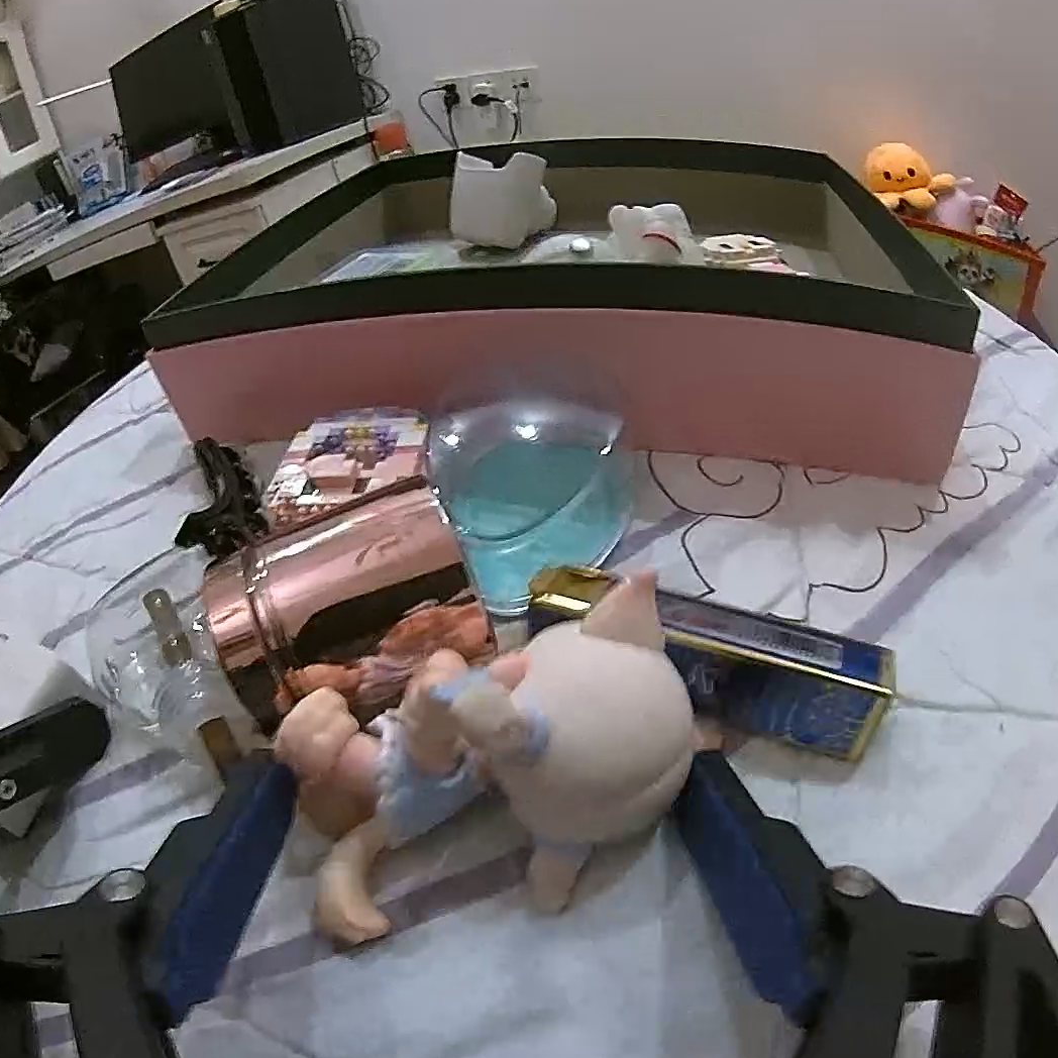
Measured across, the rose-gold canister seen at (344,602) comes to 5.0 centimetres.
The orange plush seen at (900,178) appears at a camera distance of 71.4 centimetres.
